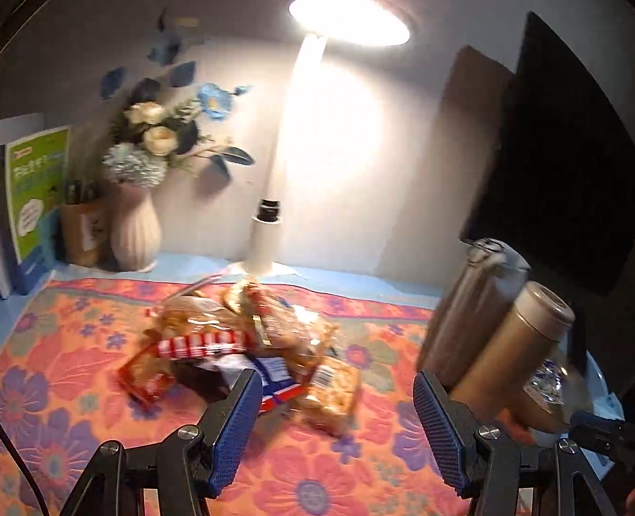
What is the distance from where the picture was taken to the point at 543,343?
214 millimetres

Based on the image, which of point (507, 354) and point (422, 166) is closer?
point (507, 354)

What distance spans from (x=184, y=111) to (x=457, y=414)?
1.524ft

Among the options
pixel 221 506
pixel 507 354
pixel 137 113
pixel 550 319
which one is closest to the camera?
pixel 221 506

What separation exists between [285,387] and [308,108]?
427mm

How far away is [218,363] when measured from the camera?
0.246m

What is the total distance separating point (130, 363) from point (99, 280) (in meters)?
0.204

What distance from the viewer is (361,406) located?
0.301 meters

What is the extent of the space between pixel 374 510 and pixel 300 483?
75 millimetres

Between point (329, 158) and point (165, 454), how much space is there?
50.4 cm

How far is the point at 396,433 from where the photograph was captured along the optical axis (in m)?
0.270

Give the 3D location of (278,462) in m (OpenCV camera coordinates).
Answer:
(-0.039, 0.187, 0.217)

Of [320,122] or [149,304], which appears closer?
[149,304]

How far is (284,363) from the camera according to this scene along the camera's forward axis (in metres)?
0.279

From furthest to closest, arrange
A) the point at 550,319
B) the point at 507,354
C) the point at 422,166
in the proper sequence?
the point at 422,166 → the point at 507,354 → the point at 550,319

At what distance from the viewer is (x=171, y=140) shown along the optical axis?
1.162 feet

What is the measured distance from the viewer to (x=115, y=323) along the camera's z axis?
310 millimetres

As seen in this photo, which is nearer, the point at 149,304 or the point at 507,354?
the point at 507,354

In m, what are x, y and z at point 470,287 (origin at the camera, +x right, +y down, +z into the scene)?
(0.166, 0.029, 0.283)

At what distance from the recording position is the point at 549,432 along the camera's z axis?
257mm

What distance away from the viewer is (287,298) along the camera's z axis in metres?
0.425

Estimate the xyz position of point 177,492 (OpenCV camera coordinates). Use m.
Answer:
(-0.035, 0.053, 0.045)

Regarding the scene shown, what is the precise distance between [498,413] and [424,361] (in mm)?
127
